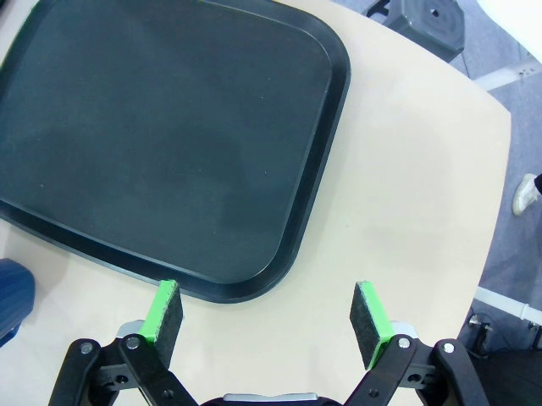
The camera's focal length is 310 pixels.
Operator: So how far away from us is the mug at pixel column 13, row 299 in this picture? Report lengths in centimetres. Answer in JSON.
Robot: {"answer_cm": 18.7}
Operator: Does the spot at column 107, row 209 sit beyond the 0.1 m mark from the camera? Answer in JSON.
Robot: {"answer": true}
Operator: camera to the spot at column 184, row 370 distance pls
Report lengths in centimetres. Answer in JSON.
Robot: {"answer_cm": 25.5}
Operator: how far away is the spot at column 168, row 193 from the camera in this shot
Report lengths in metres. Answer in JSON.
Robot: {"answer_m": 0.243}
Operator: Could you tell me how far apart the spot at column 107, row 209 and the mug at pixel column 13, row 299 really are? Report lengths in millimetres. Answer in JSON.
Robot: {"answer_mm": 123}
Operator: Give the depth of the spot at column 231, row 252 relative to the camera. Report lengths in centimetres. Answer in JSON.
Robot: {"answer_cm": 25.2}
